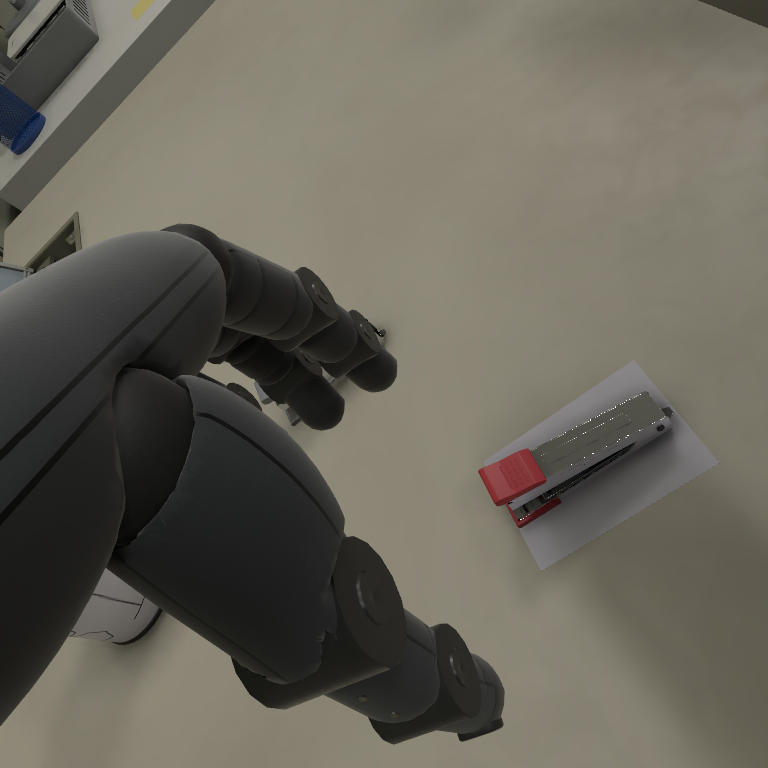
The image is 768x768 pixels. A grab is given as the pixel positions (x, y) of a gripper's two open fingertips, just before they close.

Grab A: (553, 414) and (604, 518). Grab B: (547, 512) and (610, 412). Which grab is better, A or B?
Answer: A

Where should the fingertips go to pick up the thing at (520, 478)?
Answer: [[559, 429], [602, 495]]

